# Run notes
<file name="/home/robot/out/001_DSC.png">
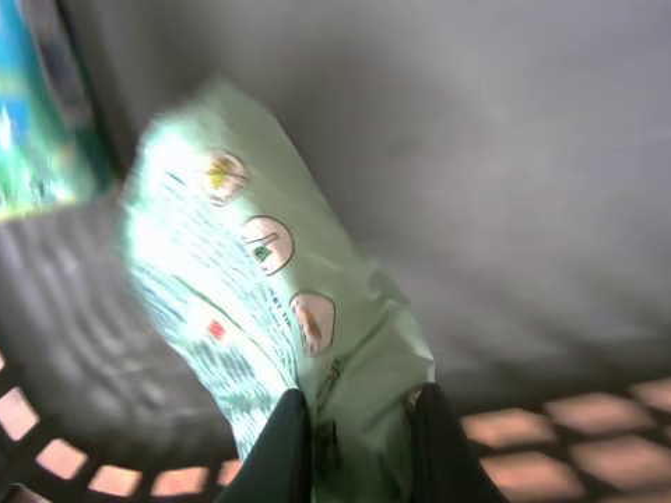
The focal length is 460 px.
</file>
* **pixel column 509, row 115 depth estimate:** 16.9cm
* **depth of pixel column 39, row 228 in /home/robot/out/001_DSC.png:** 18.8cm
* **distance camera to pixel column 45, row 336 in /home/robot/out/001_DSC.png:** 20.2cm
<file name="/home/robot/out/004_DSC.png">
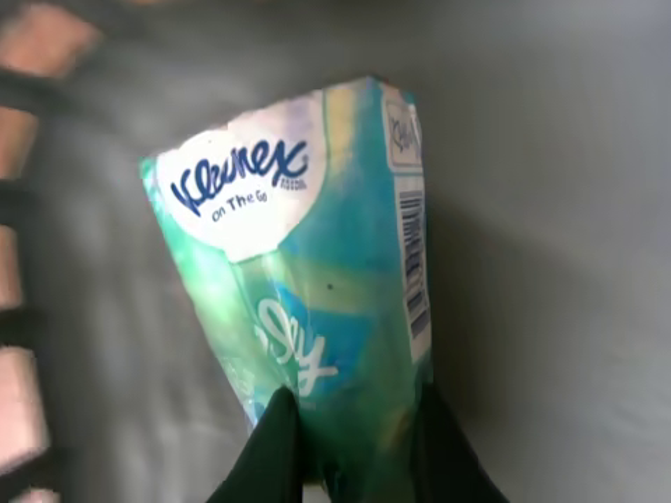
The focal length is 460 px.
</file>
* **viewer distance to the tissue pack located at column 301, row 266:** 8.1cm
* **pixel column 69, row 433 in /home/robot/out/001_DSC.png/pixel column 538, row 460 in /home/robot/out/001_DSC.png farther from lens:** Pixel column 69, row 433 in /home/robot/out/001_DSC.png
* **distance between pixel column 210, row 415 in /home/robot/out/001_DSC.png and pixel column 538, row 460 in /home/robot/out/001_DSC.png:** 14.3cm
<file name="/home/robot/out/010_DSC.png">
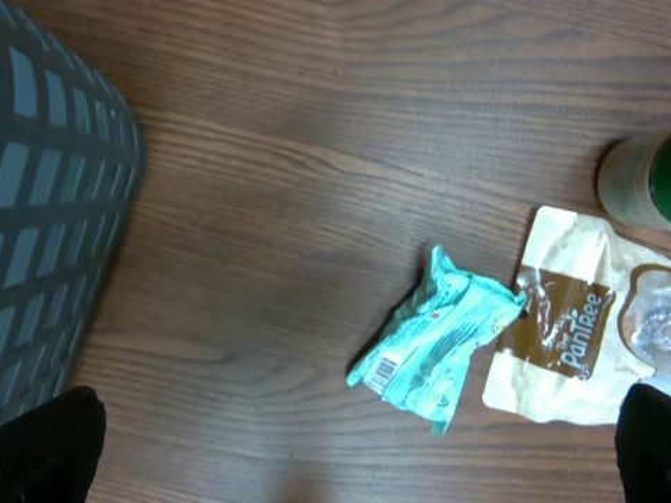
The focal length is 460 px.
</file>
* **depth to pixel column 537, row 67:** 31.7cm
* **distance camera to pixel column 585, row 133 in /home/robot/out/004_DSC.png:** 8.9cm
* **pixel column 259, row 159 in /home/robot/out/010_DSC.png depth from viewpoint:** 32.7cm
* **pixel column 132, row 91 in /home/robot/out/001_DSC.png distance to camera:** 17.0cm
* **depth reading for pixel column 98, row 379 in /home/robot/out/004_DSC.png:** 11.8cm
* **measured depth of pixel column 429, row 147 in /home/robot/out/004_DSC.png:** 9.6cm
